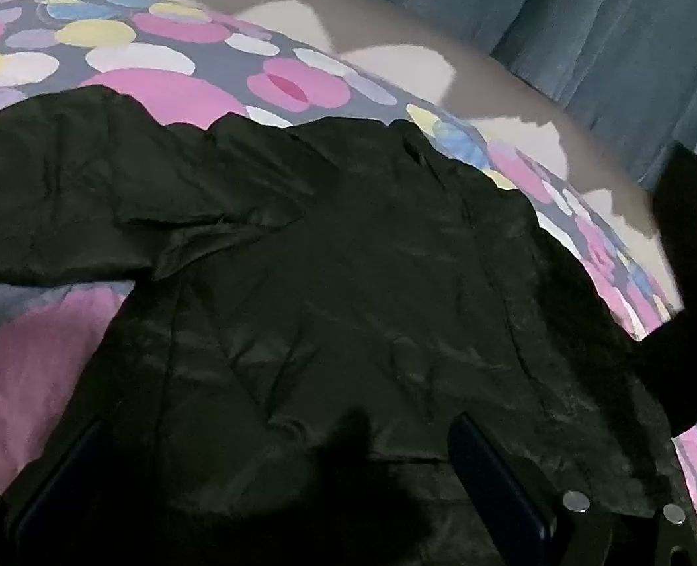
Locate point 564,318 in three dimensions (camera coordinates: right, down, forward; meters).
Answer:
(0.196, 0.028, 0.338)

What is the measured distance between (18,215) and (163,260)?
7.0cm

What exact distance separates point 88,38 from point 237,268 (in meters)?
0.393

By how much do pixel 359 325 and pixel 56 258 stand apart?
0.131 metres

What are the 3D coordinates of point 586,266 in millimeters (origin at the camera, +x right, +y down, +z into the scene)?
(346, -29, 530)

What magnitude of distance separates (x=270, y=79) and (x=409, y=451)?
41.6 centimetres

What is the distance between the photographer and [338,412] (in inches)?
5.57

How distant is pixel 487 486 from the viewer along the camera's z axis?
0.300ft

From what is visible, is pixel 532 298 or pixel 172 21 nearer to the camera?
pixel 532 298

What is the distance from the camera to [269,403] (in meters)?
0.132

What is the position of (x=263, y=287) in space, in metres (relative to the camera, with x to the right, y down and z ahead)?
(-0.035, 0.002, 0.171)

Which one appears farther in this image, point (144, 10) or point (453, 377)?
point (144, 10)

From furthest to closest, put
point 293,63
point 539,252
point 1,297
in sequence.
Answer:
point 293,63 → point 539,252 → point 1,297

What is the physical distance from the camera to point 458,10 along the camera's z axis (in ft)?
1.952

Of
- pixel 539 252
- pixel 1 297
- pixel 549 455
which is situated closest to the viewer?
pixel 1 297

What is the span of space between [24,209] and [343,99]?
0.407 metres

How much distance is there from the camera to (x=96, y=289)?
6.12 inches

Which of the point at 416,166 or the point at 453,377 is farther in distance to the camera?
the point at 416,166

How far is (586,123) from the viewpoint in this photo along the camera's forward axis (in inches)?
29.77

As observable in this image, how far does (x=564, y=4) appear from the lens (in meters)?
0.558

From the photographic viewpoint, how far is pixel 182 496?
0.098 meters

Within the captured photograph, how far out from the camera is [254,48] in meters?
0.479

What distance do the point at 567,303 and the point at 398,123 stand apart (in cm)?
24.6
